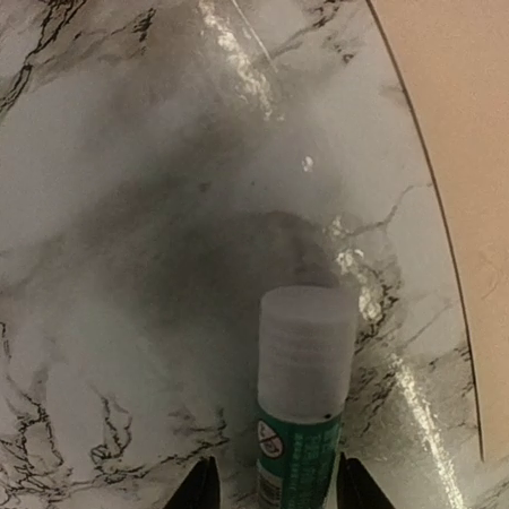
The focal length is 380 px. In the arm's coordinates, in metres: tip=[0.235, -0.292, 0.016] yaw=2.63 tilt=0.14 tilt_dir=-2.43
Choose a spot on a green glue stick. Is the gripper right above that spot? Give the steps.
Green glue stick: at (307, 321)
Spot straight below the gripper: (278, 478)
Gap right in the image ≈ 0.006 m
Gap up in the image ≈ 0.047 m
Image right, in the arm's axes = (cos(yaw), sin(yaw)) = (cos(2.63), sin(2.63)) = (-0.872, 0.490)
Image up, in the arm's axes = (-sin(yaw), cos(yaw)) = (-0.490, -0.872)
Move = gap right × image right + gap up × image up = 0.006 × (-0.872, 0.490) + 0.047 × (-0.490, -0.872) = (-0.028, -0.038) m
Target = tip + move = (0.235, -0.292) + (-0.028, -0.038) = (0.207, -0.330) m
Length of the move = √((-0.028)² + (-0.038)²) = 0.047 m
Lined up (within 0.02 m)? 0.047 ≥ 0.02, so no
